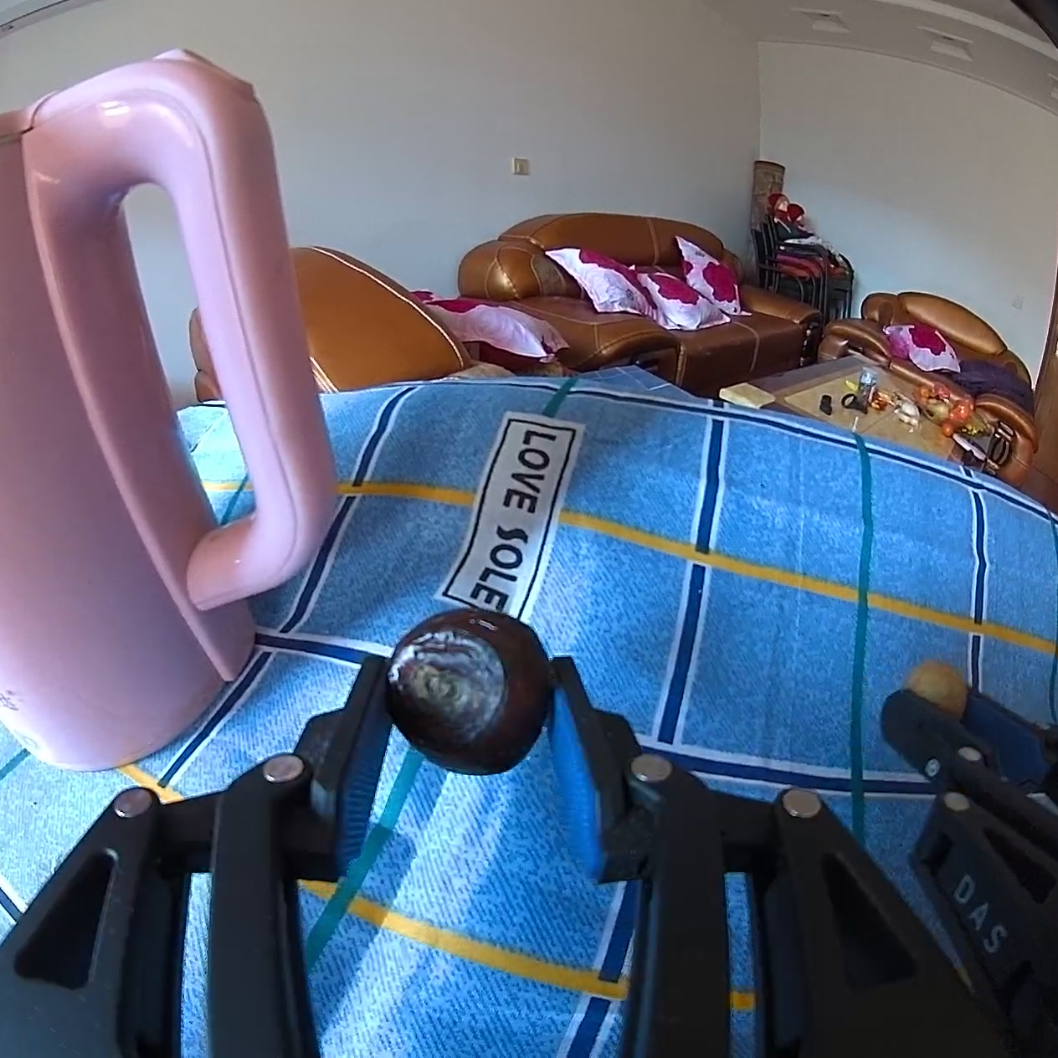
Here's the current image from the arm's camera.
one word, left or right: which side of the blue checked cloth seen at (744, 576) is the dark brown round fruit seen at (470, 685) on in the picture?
Left.
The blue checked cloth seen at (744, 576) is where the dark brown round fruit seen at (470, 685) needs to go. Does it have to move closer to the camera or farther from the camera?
Farther.
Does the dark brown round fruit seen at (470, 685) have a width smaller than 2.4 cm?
No.
